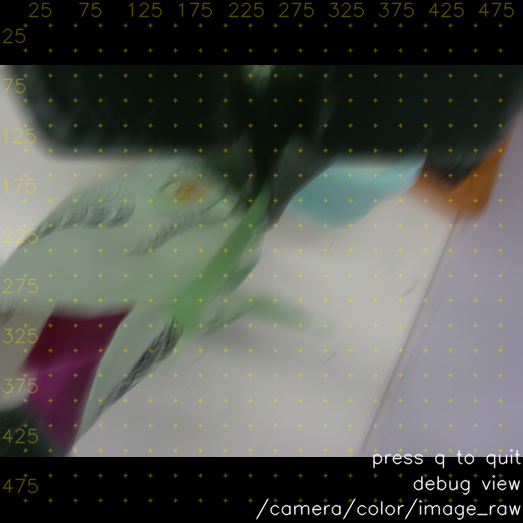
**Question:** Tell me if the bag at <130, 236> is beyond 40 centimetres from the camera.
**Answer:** nope

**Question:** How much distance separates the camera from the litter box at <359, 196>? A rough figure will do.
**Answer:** approximately 31 centimetres

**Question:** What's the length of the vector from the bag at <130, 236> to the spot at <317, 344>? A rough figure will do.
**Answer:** approximately 39 centimetres

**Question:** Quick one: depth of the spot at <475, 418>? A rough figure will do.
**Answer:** approximately 43 centimetres

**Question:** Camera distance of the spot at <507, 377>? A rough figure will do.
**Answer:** approximately 42 centimetres

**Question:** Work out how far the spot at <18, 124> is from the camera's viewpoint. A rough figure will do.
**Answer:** approximately 32 centimetres

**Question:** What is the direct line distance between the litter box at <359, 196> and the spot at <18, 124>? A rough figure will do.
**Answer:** approximately 35 centimetres

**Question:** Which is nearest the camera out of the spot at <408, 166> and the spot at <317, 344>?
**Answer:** the spot at <408, 166>

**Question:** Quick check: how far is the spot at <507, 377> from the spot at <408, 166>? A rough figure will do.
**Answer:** approximately 33 centimetres

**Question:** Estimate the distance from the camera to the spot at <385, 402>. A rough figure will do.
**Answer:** approximately 54 centimetres

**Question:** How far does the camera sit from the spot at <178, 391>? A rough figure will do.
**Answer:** approximately 41 centimetres

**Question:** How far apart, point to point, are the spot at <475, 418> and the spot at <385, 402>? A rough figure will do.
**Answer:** approximately 14 centimetres

